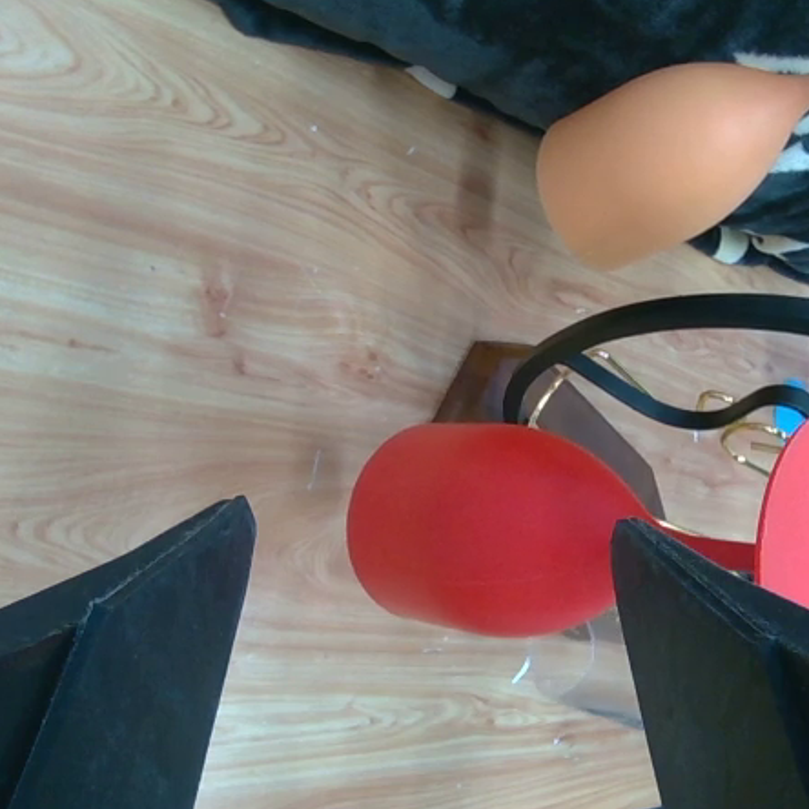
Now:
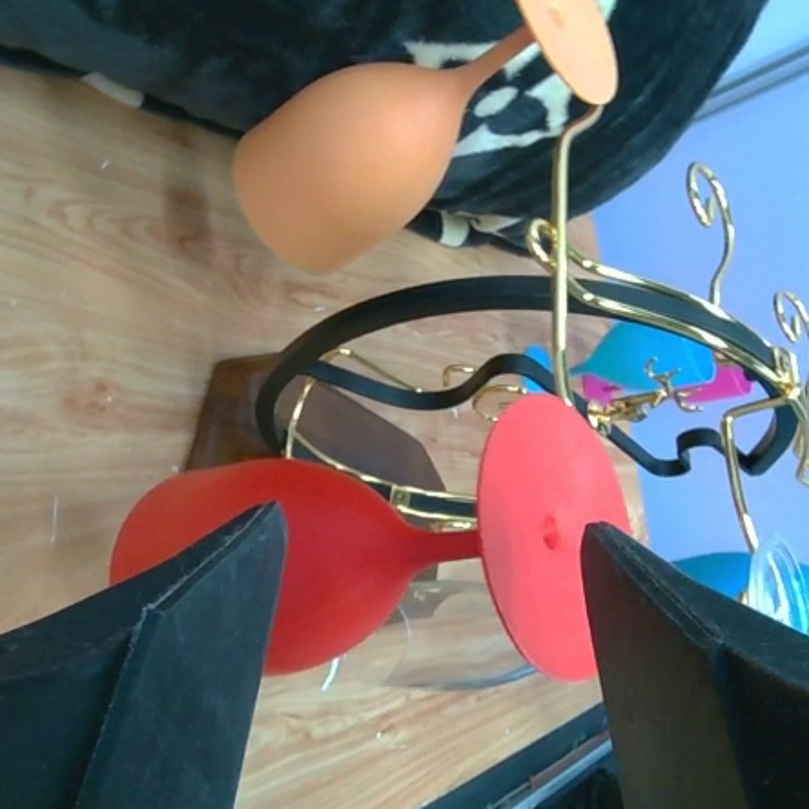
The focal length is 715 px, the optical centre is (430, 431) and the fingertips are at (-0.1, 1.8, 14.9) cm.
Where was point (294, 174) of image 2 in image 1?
[599, 166]
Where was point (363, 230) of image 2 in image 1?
[656, 230]
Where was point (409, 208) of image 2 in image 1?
[711, 214]
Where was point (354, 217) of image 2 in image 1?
[651, 216]
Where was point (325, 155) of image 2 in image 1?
[637, 150]
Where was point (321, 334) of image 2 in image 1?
[589, 328]
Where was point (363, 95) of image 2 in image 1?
[697, 93]
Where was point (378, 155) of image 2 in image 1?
[696, 155]
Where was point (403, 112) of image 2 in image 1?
[736, 113]
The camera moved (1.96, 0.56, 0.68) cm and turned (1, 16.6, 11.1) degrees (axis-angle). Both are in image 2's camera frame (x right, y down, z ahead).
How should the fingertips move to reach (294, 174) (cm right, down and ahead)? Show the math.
Match in image 1: (599, 166)
Lens distortion: small
Without the rotation = (599, 166) rotated by (-1, -16.6, -11.1) degrees = (338, 177)
Parallax in x = 338 − 294 = 44 px
Pixels from centre = 338 − 430 = -92 px
Depth = (focal length × move right − pixels from centre × move ahead) / parallax = (715 × 1.96 − (-92) × 0.68) / 44 = (1401.4 − (-62.56)) / 44 = 1463.96 / 44 = 33.3 cm
Right of the camera = (x − centre x) × depth / focal length = (294 − 430) × 33.3 / 715 = -6.3 cm
Down from the camera = (y − centre y) × depth / focal length = (174 − 431) × 33.3 / 715 = -12.0 cm
Offset = (right, down, depth) − fingertips = (-6.3, -12.0, 33.3) − (-0.1, 1.8, 14.9) = (-6.2, -13.8, 18.4) cm
If I closed now, would that point be between the fingertips? no
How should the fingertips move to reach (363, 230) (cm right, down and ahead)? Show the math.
Match in image 1: (656, 230)
Lens distortion: small
Without the rotation = (656, 230) rotated by (-1, -16.6, -11.1) degrees = (403, 233)
Parallax in x = 403 − 363 = 40 px
Pixels from centre = 403 − 430 = -27 px
Depth = (focal length × move right − pixels from centre × move ahead) / parallax = (715 × 1.96 − (-27) × 0.68) / 40 = (1401.4 − (-18.36)) / 40 = 1419.76 / 40 = 35.5 cm
Right of the camera = (x − centre x) × depth / focal length = (363 − 430) × 35.5 / 715 = -3.3 cm
Down from the camera = (y − centre y) × depth / focal length = (230 − 431) × 35.5 / 715 = -10.0 cm
Offset = (right, down, depth) − fingertips = (-3.3, -10.0, 35.5) − (-0.1, 1.8, 14.9) = (-3.2, -11.8, 20.6) cm
If I closed now, would that point be between the fingertips? no
